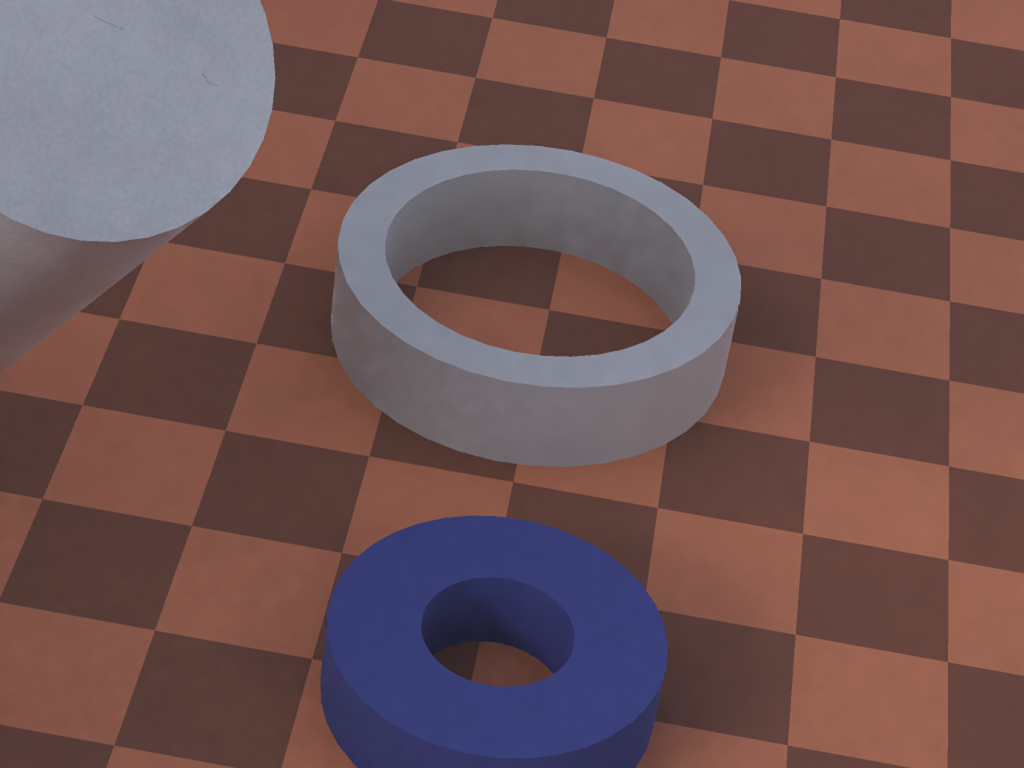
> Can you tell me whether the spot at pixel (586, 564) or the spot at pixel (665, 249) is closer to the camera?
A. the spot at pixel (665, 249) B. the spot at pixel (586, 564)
B.
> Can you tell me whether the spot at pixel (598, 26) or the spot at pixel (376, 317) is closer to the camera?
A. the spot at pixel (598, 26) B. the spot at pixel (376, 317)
B.
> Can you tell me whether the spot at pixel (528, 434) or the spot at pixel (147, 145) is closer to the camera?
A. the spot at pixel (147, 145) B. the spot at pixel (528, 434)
A.
